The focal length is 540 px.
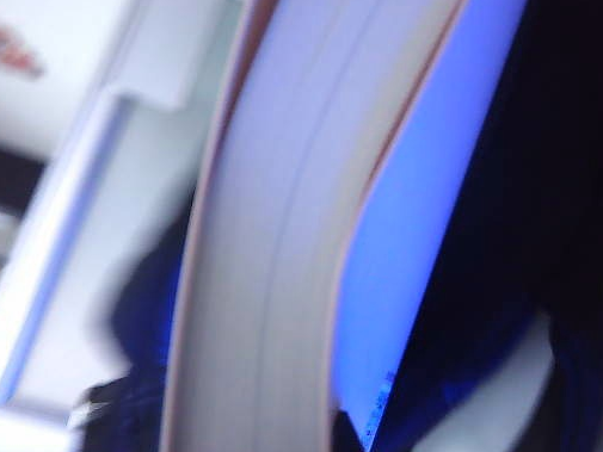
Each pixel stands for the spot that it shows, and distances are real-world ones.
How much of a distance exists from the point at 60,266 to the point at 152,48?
277mm

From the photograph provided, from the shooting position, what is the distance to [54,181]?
620 mm

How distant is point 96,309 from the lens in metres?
0.643

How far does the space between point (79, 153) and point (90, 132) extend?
0.086ft

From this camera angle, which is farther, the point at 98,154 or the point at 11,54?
the point at 11,54

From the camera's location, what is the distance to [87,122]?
63.6 centimetres

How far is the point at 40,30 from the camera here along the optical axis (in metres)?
1.087

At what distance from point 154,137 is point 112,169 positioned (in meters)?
0.062

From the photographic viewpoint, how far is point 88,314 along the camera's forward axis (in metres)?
0.640

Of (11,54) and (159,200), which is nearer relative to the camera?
(159,200)

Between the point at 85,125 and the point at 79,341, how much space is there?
244 millimetres

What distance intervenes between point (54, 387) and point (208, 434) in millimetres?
622

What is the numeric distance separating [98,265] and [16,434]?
0.622 ft

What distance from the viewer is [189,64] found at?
677 millimetres

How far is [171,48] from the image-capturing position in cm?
67.2

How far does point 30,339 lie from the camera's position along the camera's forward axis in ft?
2.027

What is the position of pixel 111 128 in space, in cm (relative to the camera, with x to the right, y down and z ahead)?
(-22.4, -11.6, 66.0)

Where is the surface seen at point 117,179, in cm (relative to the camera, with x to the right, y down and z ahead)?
(-21.7, -5.6, 66.1)

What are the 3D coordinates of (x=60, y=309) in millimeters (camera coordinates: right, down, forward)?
(-270, 93, 634)

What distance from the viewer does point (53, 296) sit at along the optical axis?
0.634m
